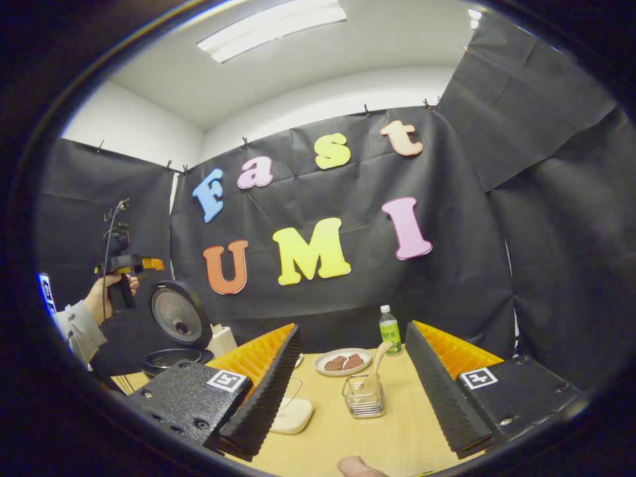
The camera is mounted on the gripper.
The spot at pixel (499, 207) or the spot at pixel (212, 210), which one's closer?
The spot at pixel (499, 207).
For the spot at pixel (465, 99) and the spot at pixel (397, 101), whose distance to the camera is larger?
The spot at pixel (397, 101).
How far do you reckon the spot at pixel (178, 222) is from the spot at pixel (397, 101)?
176.3 centimeters.
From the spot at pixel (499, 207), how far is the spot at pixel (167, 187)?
194.4 centimeters.
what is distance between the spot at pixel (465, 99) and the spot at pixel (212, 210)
155.5 centimeters.
